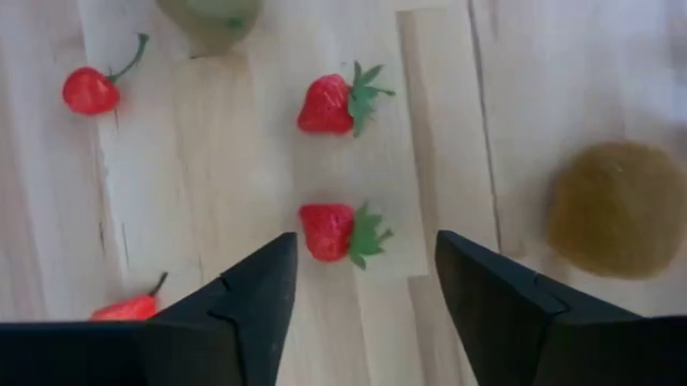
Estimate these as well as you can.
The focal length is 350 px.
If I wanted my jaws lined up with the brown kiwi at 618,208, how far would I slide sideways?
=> 12.2 cm to the right.
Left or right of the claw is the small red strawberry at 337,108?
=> Left.
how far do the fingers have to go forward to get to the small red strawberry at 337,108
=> 8.2 cm.
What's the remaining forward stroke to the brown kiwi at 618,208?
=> 5.7 cm.
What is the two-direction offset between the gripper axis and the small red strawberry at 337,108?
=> 1.3 cm to the left and 3.3 cm up.
